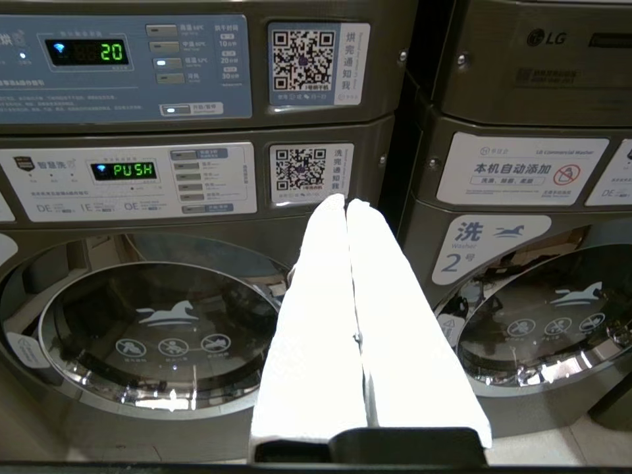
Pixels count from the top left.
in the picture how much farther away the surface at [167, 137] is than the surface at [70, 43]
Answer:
8.0 centimetres
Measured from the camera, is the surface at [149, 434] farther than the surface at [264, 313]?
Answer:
yes
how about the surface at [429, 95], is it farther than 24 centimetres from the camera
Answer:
yes
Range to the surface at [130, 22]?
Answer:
38.2 centimetres
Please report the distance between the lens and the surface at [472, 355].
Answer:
88.3 centimetres
